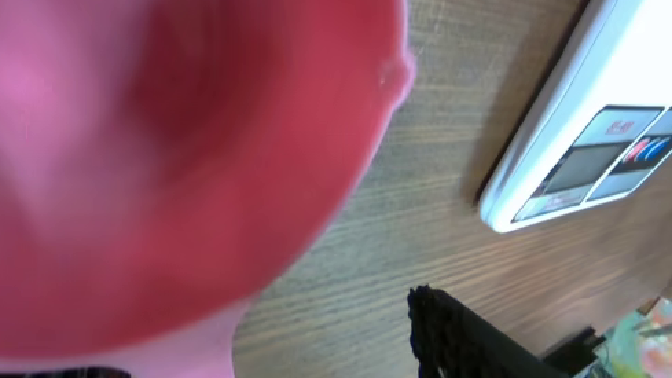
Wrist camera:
The up/down move of the end effector in its own frame that lines it up with the small white digital scale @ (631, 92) is 23 millimeters up.
In the pointing direction, the distance still to close between the jaws and the small white digital scale is 77 millimeters.
The pink scoop sits 59 millimeters from the gripper's fingertips.
Measured left/right from the fingertips, the small white digital scale sits 123 millimeters right.
